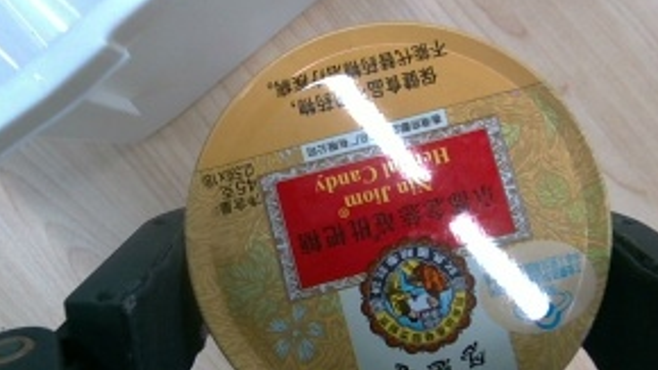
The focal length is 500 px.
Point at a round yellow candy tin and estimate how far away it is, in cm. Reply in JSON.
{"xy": [398, 221], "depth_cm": 7.3}
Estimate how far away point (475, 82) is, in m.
0.075
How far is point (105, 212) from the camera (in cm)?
22.2
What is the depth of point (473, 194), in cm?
7.4
